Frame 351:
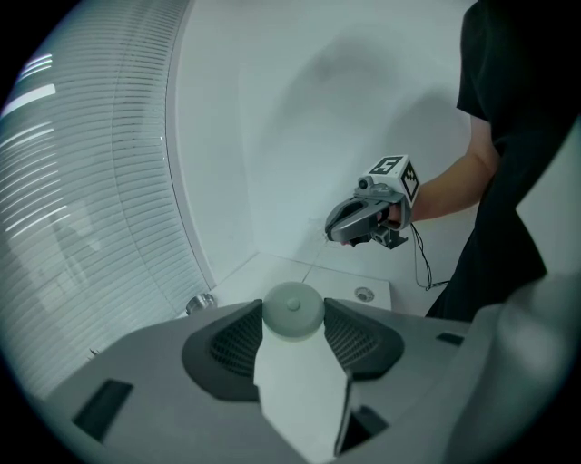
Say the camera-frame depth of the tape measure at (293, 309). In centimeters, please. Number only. 9.4
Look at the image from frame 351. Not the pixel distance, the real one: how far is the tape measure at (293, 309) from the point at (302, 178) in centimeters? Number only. 44.7
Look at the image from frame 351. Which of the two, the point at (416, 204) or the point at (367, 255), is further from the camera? point at (367, 255)
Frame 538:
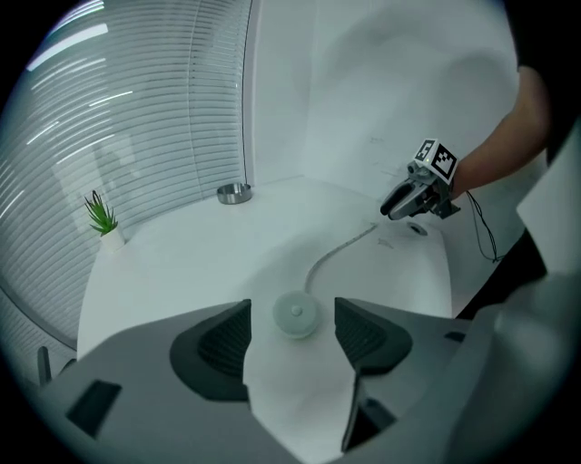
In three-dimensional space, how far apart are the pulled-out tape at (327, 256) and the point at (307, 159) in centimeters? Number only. 53.5
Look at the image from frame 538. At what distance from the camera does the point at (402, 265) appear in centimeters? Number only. 20.2
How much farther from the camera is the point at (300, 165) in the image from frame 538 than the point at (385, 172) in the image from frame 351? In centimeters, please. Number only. 40.9
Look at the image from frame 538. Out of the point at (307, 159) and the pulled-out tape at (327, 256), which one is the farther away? point at (307, 159)
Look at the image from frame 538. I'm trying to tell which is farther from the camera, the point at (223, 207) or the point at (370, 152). point at (370, 152)
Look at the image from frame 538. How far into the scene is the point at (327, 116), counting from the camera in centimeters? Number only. 44.2
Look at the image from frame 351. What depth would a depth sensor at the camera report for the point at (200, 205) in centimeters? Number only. 40.3
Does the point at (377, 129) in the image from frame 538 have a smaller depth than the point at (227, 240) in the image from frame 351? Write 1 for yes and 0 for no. 1
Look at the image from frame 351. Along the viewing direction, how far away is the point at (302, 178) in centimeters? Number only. 46.5
